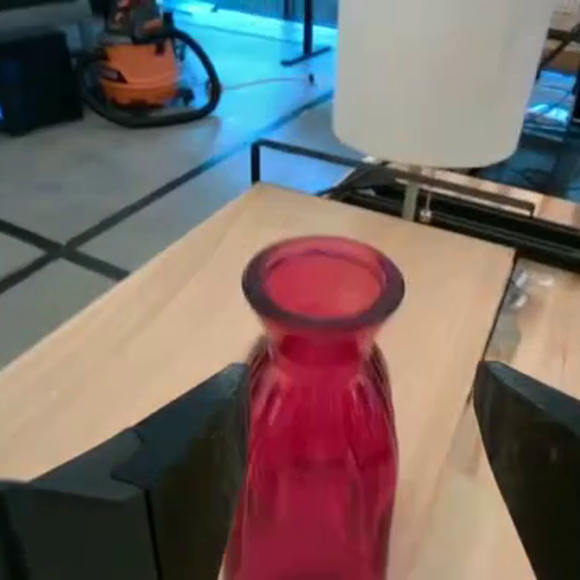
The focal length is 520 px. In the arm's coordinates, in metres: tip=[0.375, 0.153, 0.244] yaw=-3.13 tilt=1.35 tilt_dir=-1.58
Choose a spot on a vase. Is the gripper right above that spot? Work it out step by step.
Vase: pixel (318, 387)
Where the gripper would land: (351, 502)
Gap right in the picture: about -0.011 m
Gap up in the picture: about 0.008 m
Picture right, in the arm's axes = (cos(yaw), sin(yaw)) = (cos(-3.13), sin(-3.13)) = (-1.000, -0.012)
Picture up, in the arm's axes = (-sin(yaw), cos(yaw)) = (0.012, -1.000)
Move = gap right * picture right + gap up * picture up = -0.011 * (-1.000, -0.012) + 0.008 * (0.012, -1.000) = (0.011, -0.008) m
Target = tip + move = (0.375, 0.153) + (0.011, -0.008) = (0.386, 0.145) m
Distance to move = sqrt(0.011^2 + (-0.008)^2) = 0.014 m
Lined up (within 0.02 m)? 0.014 < 0.02, so yes
